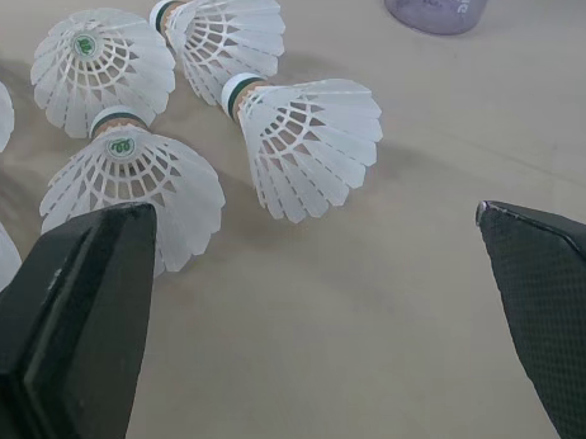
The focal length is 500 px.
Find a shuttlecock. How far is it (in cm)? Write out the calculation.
Location: (103, 58)
Edge pixels: (34, 84), (170, 54)
Size in pixels = sqrt((170 - 34)^2 + (84 - 54)^2) = 139 px
Real size ≈ 6.6 cm
Depth = focal length * real size / size in pixels = 500 * 6.6 / 139 = 23.7 cm
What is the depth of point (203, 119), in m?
0.259
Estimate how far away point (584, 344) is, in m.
0.069
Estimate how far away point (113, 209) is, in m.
0.083
